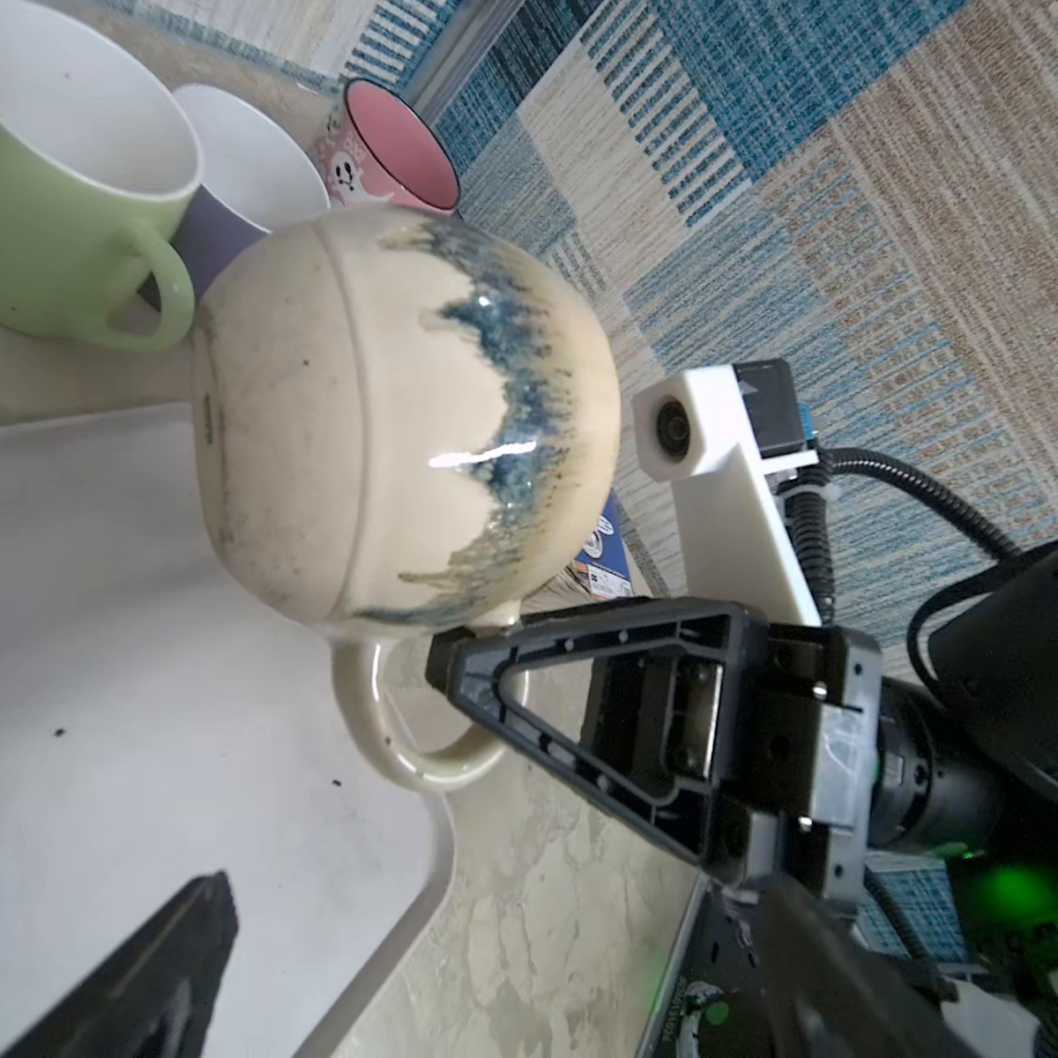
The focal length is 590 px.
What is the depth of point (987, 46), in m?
0.40
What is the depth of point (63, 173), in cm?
20.5
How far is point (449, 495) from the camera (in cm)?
11.4
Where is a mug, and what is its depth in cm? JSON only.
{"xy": [406, 391], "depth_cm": 10.8}
